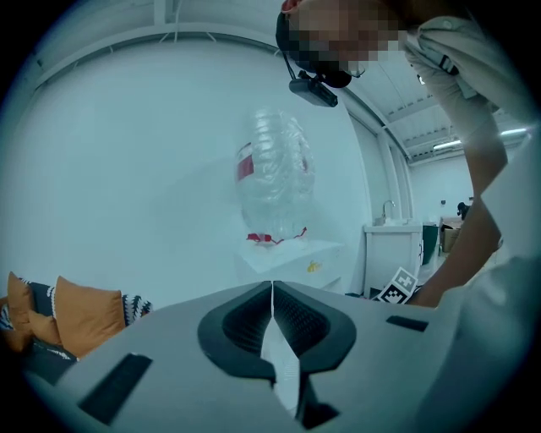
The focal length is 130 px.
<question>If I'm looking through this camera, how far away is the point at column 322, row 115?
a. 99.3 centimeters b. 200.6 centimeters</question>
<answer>a</answer>
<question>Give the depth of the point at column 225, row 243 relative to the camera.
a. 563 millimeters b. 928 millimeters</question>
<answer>a</answer>
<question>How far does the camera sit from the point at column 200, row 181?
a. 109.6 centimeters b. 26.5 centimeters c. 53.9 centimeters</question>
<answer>c</answer>
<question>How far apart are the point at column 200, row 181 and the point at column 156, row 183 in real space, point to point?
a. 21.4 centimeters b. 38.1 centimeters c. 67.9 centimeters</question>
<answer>a</answer>
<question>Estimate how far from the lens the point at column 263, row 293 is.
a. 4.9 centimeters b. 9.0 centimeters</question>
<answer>b</answer>
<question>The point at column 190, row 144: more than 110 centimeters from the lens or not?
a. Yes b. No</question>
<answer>b</answer>
